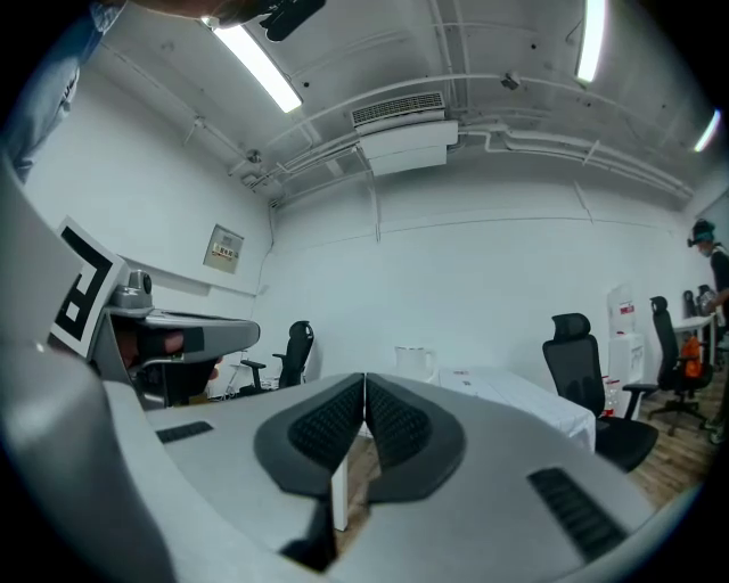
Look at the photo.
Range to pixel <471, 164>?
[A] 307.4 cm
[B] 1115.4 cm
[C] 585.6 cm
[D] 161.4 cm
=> D
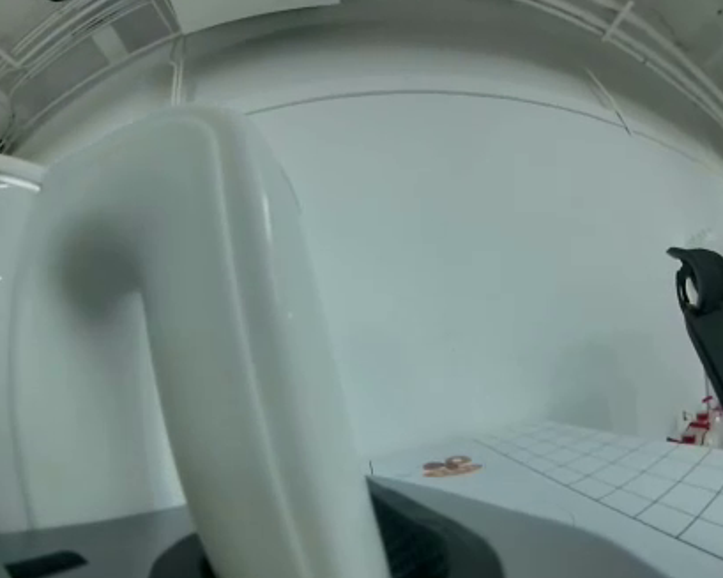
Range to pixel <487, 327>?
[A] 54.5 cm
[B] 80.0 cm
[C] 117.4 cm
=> B
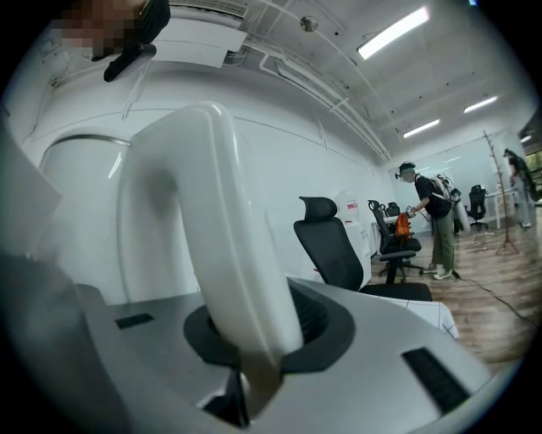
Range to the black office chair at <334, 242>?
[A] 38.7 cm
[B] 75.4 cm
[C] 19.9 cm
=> B
